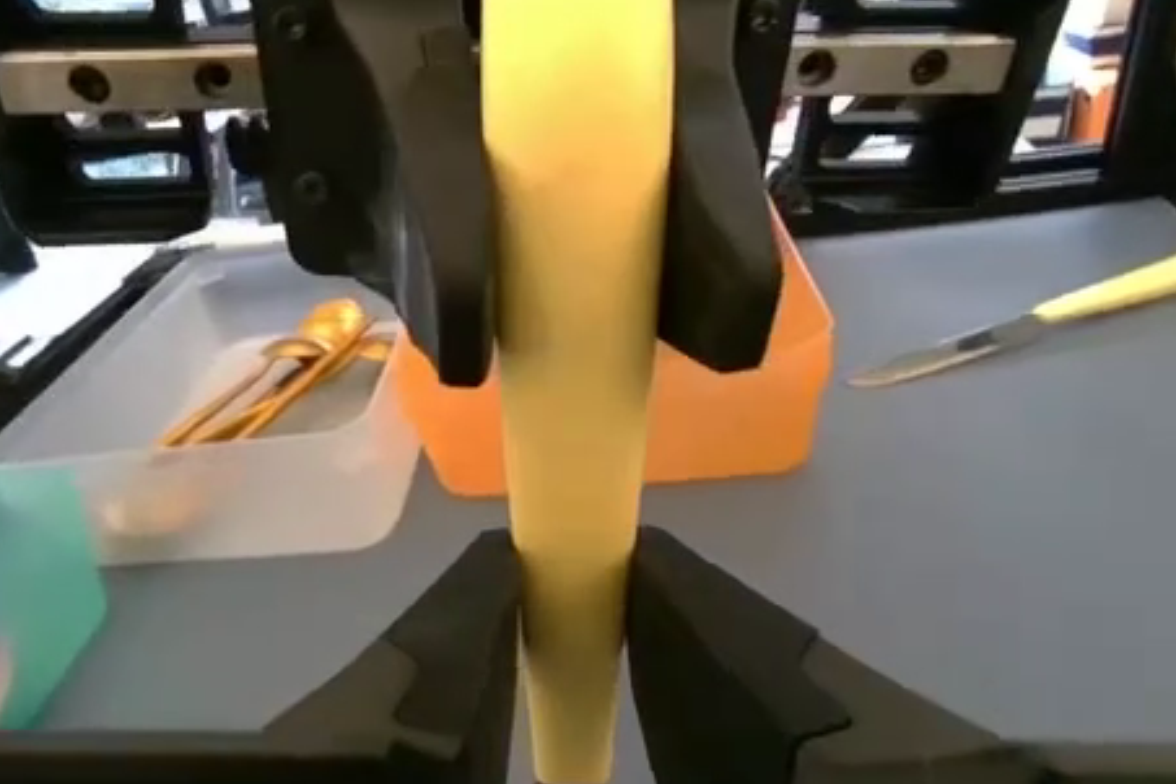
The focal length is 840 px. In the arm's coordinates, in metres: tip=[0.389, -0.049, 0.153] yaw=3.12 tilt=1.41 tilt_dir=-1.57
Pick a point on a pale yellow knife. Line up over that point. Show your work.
Pale yellow knife: at (564, 330)
Going straight down, the gripper lands at: (565, 562)
Offset right in the image ≈ 0.003 m
Offset up in the image ≈ -0.014 m, after correcting for the viewing angle (in raw pixels, the point is above the landing spot)
Image right, in the arm's axes = (cos(yaw), sin(yaw)) = (cos(3.12), sin(3.12)) = (-1.000, 0.022)
Image up, in the arm's axes = (-sin(yaw), cos(yaw)) = (-0.022, -1.000)
Move = offset right * image right + offset up * image up = 0.003 * (-1.000, 0.022) + (-0.014) * (-0.022, -1.000) = (-0.003, 0.014) m
Goal = tip + move = (0.389, -0.049) + (-0.003, 0.014) = (0.386, -0.035) m
Distance to move = sqrt((-0.003)^2 + 0.014^2) = 0.014 m
Already lined up (within 0.02 m)? 0.014 < 0.02, so yes
